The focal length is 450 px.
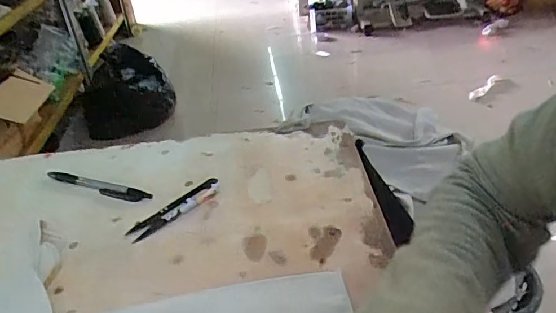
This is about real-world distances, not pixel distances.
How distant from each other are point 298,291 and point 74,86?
204.9cm

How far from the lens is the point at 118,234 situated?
1.410ft

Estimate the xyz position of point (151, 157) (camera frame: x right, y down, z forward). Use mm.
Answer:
(-150, 1, 530)

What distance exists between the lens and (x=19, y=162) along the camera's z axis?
1.777 ft

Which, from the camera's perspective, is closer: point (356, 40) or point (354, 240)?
point (354, 240)

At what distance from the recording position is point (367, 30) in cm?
255.8

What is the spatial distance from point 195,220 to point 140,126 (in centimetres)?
210.8

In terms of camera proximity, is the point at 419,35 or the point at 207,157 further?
the point at 419,35

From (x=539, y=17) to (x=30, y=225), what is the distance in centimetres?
265.6

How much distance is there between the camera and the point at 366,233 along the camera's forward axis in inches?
16.05

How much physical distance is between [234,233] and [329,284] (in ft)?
0.339

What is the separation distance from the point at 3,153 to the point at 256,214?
54.94 inches

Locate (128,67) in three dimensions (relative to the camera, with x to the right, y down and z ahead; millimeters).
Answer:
(-673, -401, 2019)

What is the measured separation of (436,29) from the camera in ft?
8.054

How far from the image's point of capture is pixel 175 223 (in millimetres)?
434

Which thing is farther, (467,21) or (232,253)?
(467,21)

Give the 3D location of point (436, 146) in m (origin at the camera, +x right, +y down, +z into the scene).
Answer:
(0.277, -0.018, 0.781)

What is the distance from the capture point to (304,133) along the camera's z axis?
0.547m

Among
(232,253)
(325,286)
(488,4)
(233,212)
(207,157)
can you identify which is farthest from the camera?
(488,4)

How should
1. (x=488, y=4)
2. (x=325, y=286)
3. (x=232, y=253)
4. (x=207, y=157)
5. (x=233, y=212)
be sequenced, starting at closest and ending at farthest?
(x=325, y=286)
(x=232, y=253)
(x=233, y=212)
(x=207, y=157)
(x=488, y=4)

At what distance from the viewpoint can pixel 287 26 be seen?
9.172 feet

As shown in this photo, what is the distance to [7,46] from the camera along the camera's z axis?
189.0cm

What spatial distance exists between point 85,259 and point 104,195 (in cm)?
9.1
